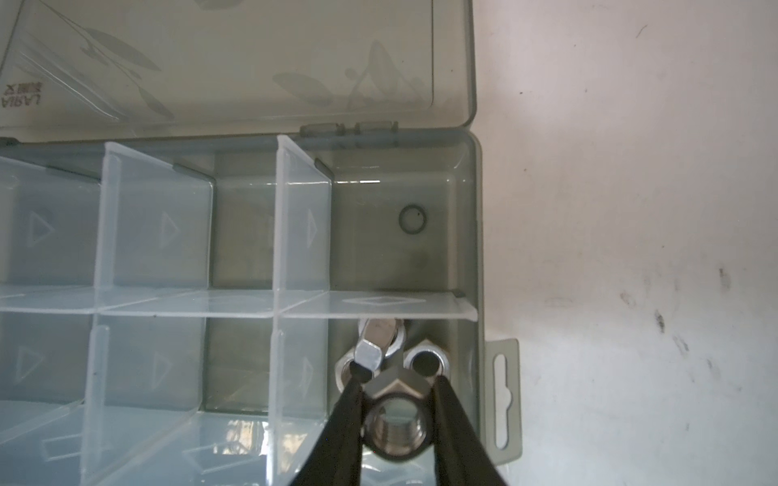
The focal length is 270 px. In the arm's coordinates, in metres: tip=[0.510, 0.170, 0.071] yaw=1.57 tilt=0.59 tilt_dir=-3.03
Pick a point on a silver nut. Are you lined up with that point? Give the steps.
Silver nut: at (425, 350)
Where the gripper would land: (393, 396)
Offset right in the picture ≈ 0.013 m
Offset up in the picture ≈ 0.006 m
Picture right, in the arm's axes = (cos(yaw), sin(yaw)) = (cos(1.57), sin(1.57)) = (0.001, 1.000)
Picture up, in the arm's axes = (-sin(yaw), cos(yaw)) = (-1.000, 0.001)
Move = offset right × picture right + offset up × picture up = 0.013 × (0.001, 1.000) + 0.006 × (-1.000, 0.001) = (-0.006, 0.013) m
Target = tip + move = (0.510, 0.170) + (-0.006, 0.013) = (0.504, 0.183) m
Length of the move = √((-0.006)² + 0.013²) = 0.014 m
Lined up (within 0.02 m)? 0.014 < 0.02, so yes
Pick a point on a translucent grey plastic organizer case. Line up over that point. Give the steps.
Translucent grey plastic organizer case: at (204, 241)
Where the gripper would land: (393, 396)
Offset right in the picture ≈ -0.110 m
Offset up in the picture ≈ 0.056 m
Picture right, in the arm's axes = (cos(yaw), sin(yaw)) = (cos(1.57), sin(1.57)) = (0.001, 1.000)
Picture up, in the arm's axes = (-sin(yaw), cos(yaw)) = (-1.000, 0.001)
Move = offset right × picture right + offset up × picture up = -0.110 × (0.001, 1.000) + 0.056 × (-1.000, 0.001) = (-0.056, -0.110) m
Target = tip + move = (0.510, 0.170) + (-0.056, -0.110) = (0.454, 0.060) m
Length of the move = √((-0.056)² + (-0.110)²) = 0.123 m
Lined up before moving (within 0.02 m)? 0.123 ≥ 0.02, so no
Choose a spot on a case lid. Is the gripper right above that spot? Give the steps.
Case lid: at (120, 68)
Where the gripper would land: (393, 396)
Offset right in the picture ≈ -0.189 m
Offset up in the picture ≈ 0.167 m
Picture right, in the arm's axes = (cos(yaw), sin(yaw)) = (cos(1.57), sin(1.57)) = (0.001, 1.000)
Picture up, in the arm's axes = (-sin(yaw), cos(yaw)) = (-1.000, 0.001)
Move = offset right × picture right + offset up × picture up = -0.189 × (0.001, 1.000) + 0.167 × (-1.000, 0.001) = (-0.167, -0.189) m
Target = tip + move = (0.510, 0.170) + (-0.167, -0.189) = (0.343, -0.019) m
Length of the move = √((-0.167)² + (-0.189)²) = 0.252 m
Lined up (within 0.02 m)? 0.252 ≥ 0.02, so no
